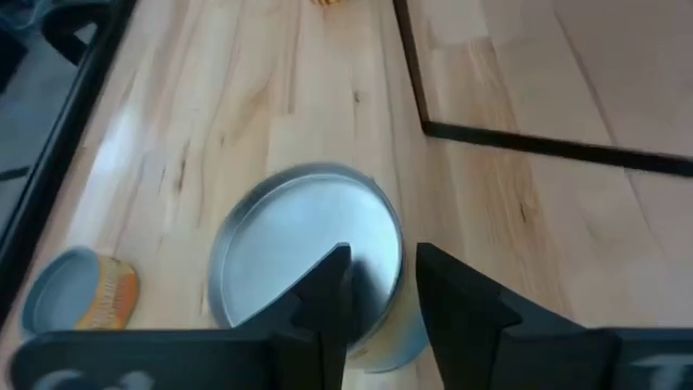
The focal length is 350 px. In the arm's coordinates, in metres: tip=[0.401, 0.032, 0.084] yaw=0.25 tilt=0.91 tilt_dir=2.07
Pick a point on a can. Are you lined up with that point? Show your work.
Can: at (306, 257)
Spot straight below the gripper: (382, 259)
Gap right in the picture ~ -0.024 m
Gap up in the picture ~ 0.002 m
Picture right, in the arm's axes = (cos(yaw), sin(yaw)) = (cos(0.25), sin(0.25)) = (0.969, 0.247)
Picture up, in the arm's axes = (-sin(yaw), cos(yaw)) = (-0.247, 0.969)
Move = gap right * picture right + gap up * picture up = -0.024 * (0.969, 0.247) + 0.002 * (-0.247, 0.969) = (-0.024, -0.004) m
Goal = tip + move = (0.401, 0.032) + (-0.024, -0.004) = (0.377, 0.028) m
Distance to move = sqrt((-0.024)**2 + (-0.004)**2) = 0.024 m
Lined up (within 0.02 m)? 0.024 >= 0.02, so no
